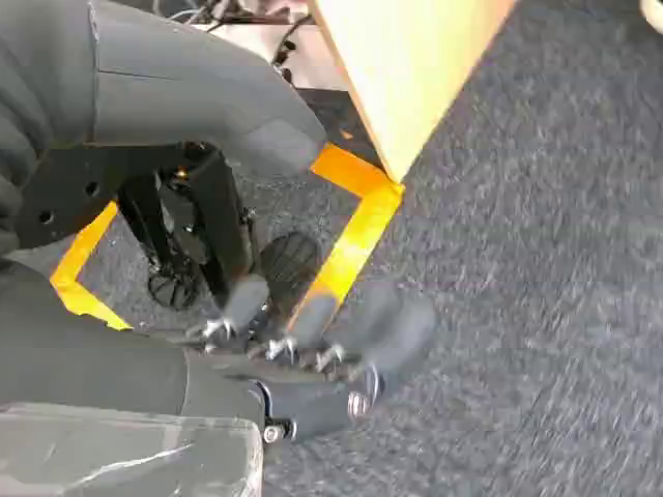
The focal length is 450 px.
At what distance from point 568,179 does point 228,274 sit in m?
0.484

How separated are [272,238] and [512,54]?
0.488 meters

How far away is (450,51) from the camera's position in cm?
61.8

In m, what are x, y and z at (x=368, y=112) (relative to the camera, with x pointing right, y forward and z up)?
(0.043, 0.525, 0.159)

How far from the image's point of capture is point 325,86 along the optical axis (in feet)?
2.684

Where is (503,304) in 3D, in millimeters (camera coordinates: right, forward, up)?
(231, 603, -76)

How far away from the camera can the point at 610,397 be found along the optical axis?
53.2 centimetres

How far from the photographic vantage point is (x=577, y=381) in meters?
0.547

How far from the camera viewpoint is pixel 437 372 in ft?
1.961

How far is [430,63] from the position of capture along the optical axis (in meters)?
0.588

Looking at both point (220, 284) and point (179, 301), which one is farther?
point (179, 301)

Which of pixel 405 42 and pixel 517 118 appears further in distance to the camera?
pixel 517 118

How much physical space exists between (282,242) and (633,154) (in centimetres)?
52.4

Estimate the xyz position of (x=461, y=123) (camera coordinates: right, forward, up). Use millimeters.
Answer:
(204, 708, 196)

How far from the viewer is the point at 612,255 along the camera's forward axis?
1.916 ft

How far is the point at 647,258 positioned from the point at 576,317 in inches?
4.62

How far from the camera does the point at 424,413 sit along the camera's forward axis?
58.5 cm

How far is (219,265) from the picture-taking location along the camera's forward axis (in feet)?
1.727

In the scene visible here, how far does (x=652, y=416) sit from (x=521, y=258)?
233 millimetres

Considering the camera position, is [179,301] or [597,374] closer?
[597,374]

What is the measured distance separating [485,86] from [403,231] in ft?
0.894
